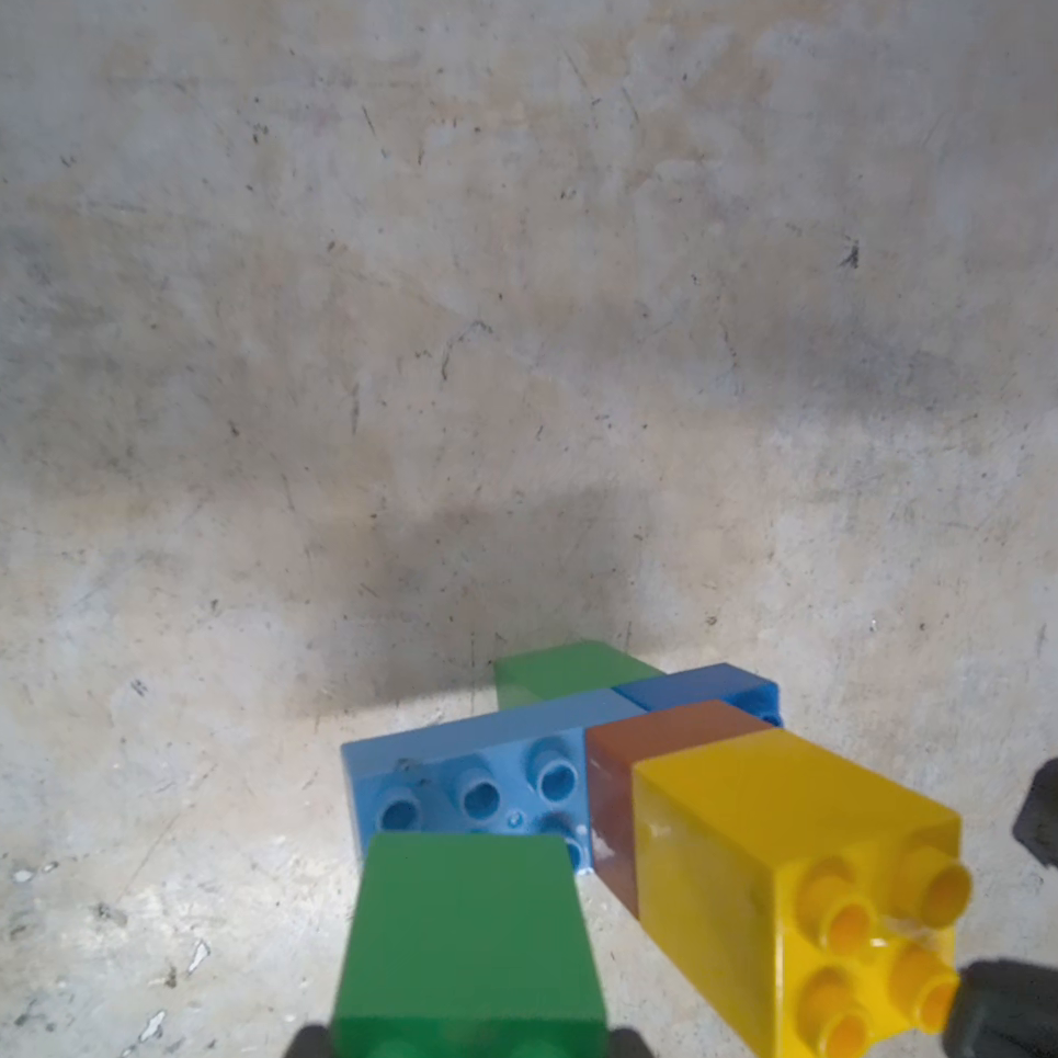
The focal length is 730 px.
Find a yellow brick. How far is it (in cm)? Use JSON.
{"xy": [805, 882], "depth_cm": 9.6}
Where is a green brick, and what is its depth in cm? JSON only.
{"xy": [468, 1005], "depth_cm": 7.9}
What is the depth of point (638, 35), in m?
0.181
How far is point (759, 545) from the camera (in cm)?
21.9
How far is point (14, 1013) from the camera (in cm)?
18.6
